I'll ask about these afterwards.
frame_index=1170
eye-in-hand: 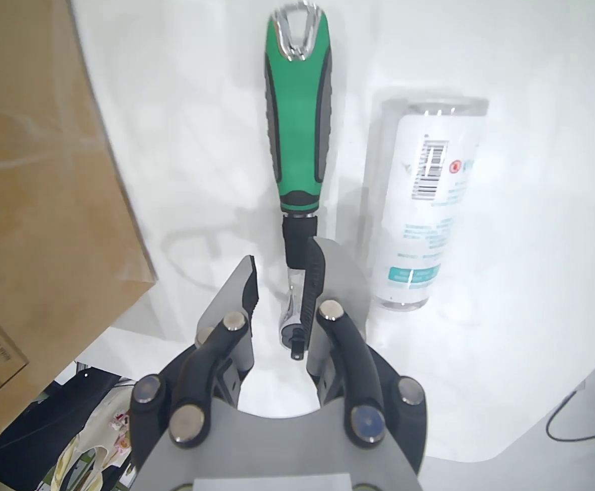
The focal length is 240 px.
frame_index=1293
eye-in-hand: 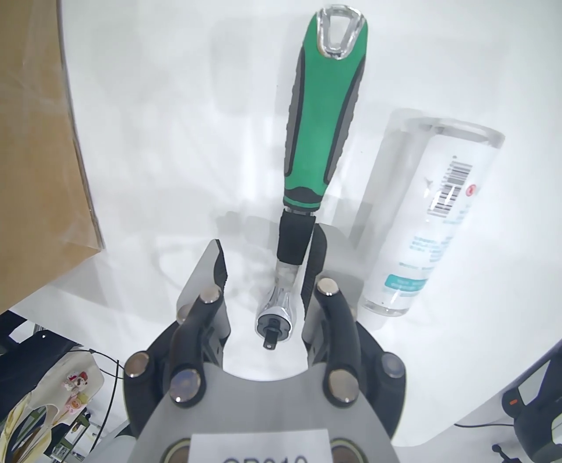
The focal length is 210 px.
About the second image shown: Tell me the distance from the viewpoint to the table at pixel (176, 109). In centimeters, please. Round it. 13 cm
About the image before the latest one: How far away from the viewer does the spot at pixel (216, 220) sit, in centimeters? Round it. 17 cm
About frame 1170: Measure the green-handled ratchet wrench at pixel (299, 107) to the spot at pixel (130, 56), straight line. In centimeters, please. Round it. 11 cm
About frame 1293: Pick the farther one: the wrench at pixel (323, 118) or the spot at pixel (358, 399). the wrench at pixel (323, 118)
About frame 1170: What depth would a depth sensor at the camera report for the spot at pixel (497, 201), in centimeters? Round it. 13 cm
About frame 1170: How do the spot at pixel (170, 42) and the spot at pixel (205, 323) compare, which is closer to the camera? the spot at pixel (205, 323)
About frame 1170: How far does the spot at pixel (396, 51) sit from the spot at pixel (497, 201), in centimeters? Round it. 9 cm
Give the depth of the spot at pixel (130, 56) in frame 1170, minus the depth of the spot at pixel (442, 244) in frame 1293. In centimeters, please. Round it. 3 cm
